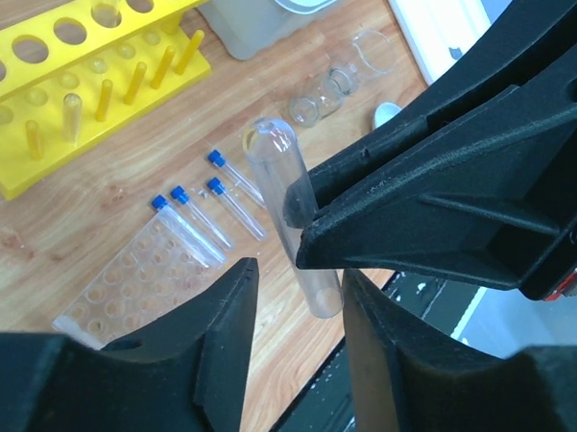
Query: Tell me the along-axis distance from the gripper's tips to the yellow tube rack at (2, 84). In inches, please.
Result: 6.3 inches.
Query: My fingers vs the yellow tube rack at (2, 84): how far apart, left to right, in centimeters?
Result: Left: 20.2 centimeters.
